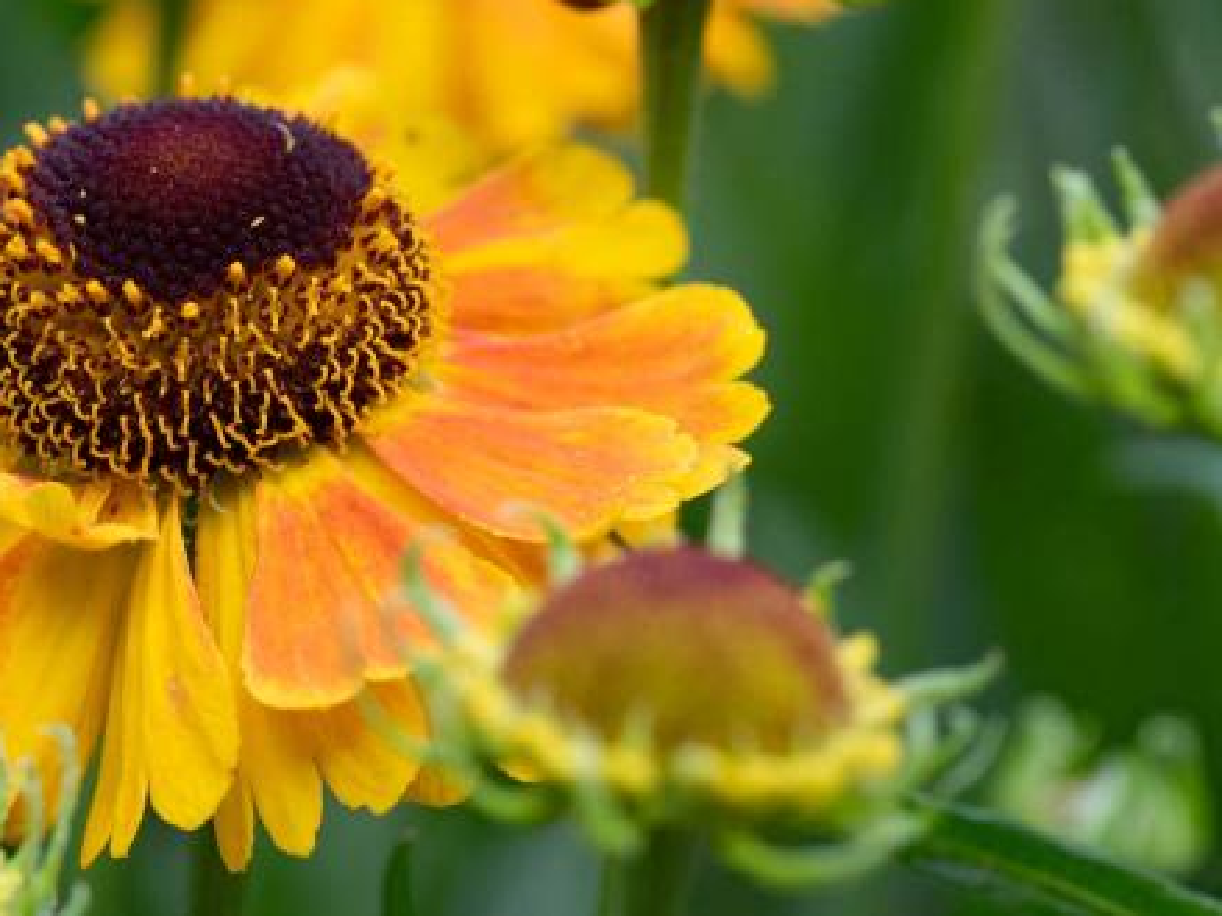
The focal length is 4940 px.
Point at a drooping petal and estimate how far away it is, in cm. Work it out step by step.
Location: (290, 733)
Opposite edges: (212, 505), (315, 842)
Span in the image = sqrt((315 - 212)**2 + (842 - 505)**2) = 352 px
Physical span ~ 1.6 cm
Depth = focal length * physical span / span in the image = 4940 * 1.6 / 352 = 22.5 cm
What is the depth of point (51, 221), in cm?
24.4
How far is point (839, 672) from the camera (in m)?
0.198
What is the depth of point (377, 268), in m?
0.245
